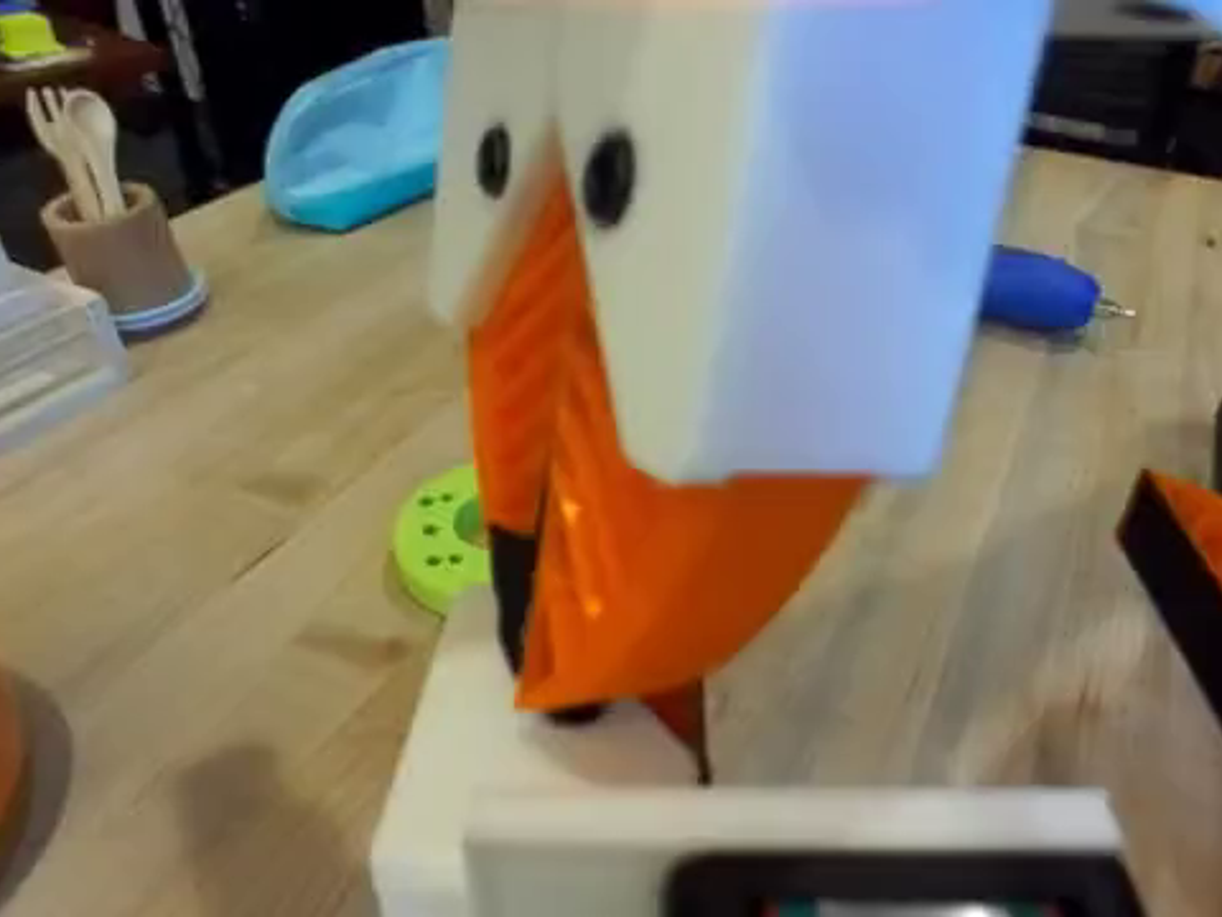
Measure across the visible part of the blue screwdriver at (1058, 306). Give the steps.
Actual size ≈ 4.2 cm
Opposite edges: (1053, 333), (1067, 263)
Size in the image = √((1067 − 1053)² + (333 − 263)²) = 71 px
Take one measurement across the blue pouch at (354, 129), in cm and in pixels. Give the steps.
Actual size ≈ 12.1 cm
Opposite edges: (346, 231), (360, 59)
Size in the image = √((360 − 346)² + (231 − 59)²) = 173 px
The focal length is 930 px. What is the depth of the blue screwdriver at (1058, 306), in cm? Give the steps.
Distance from the camera = focal length × actual size / size in the image = 930 × 4.2 / 71 = 55.0 cm
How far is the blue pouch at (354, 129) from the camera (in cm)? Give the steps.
Distance from the camera = focal length × actual size / size in the image = 930 × 12.1 / 173 = 65.0 cm
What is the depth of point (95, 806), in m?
0.307
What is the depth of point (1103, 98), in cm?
164.4
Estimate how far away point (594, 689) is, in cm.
13.1
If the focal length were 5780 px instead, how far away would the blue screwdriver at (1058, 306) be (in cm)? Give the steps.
Distance from the camera = focal length × actual size / size in the image = 5780 × 4.2 / 71 = 341.9 cm
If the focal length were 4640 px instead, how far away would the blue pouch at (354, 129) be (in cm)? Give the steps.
Distance from the camera = focal length × actual size / size in the image = 4640 × 12.1 / 173 = 324.5 cm
